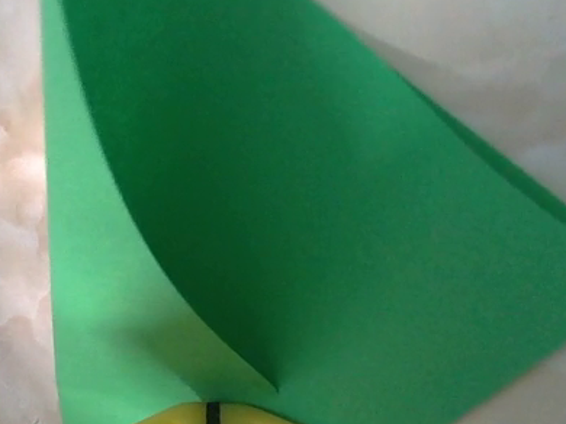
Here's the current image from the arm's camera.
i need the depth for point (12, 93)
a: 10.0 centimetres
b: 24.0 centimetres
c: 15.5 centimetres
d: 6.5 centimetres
a
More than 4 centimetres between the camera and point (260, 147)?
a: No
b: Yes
b
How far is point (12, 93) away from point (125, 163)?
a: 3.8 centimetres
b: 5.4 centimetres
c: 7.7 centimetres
a
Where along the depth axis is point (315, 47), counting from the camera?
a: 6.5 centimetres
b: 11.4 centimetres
a
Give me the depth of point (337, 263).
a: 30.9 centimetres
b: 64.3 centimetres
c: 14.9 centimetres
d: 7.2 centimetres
d
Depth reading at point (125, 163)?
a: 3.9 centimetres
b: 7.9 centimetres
b
